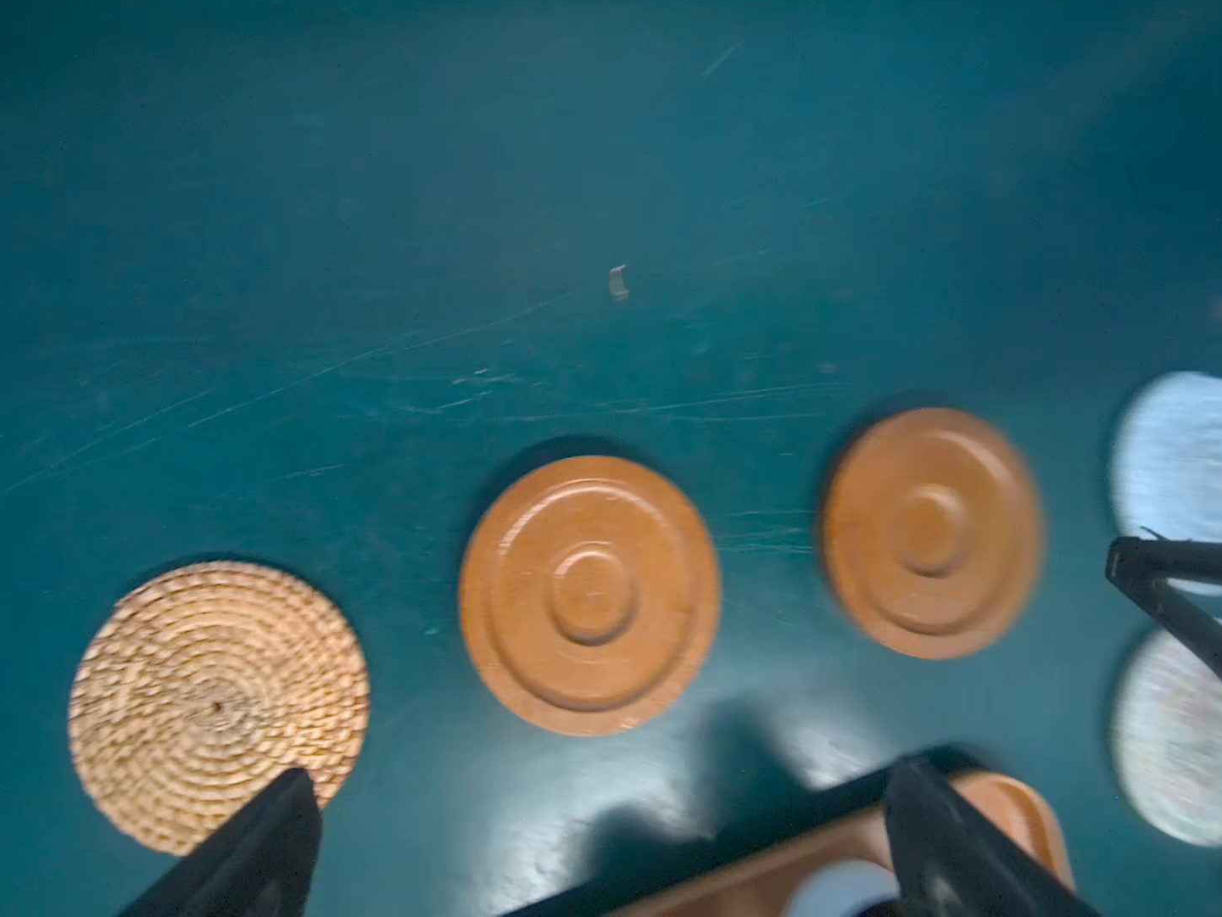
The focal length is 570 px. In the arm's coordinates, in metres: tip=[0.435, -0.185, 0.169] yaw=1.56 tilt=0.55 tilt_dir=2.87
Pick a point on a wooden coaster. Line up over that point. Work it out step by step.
Wooden coaster: at (588, 565)
Spot straight below the gripper: (538, 610)
Offset right in the image ≈ 0.022 m
Offset up in the image ≈ 0.017 m
Image right, in the arm's axes = (cos(yaw), sin(yaw)) = (cos(1.56), sin(1.56)) = (0.011, 1.000)
Image up, in the arm's axes = (-sin(yaw), cos(yaw)) = (-1.000, 0.011)
Move = offset right × image right + offset up × image up = 0.022 × (0.011, 1.000) + 0.017 × (-1.000, 0.011) = (-0.017, 0.022) m
Goal = tip + move = (0.435, -0.185) + (-0.017, 0.022) = (0.418, -0.163) m
Length of the move = √((-0.017)² + 0.022²) = 0.028 m
Lined up before moving (within 0.02 m)? 0.028 ≥ 0.02, so no
